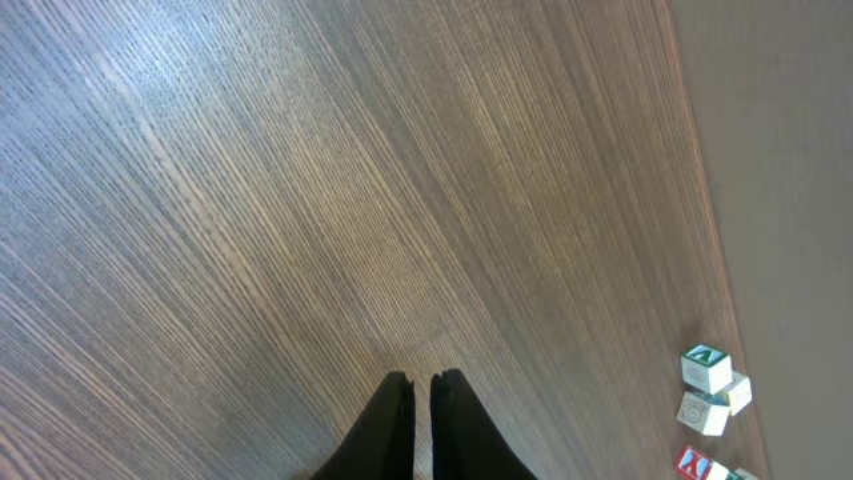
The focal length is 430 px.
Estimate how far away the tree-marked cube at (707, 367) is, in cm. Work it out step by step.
Physical span ≈ 3.9 cm
Edges: (699, 388), (714, 349)
Apparent span = √((714 − 699)² + (388 − 349)²) = 42 px
Distance from the camera = focal length × physical span ÷ apparent span = 430 × 3.9 ÷ 42 = 39.9 cm
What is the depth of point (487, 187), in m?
0.30
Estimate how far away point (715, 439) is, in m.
0.47
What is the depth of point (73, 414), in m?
0.22
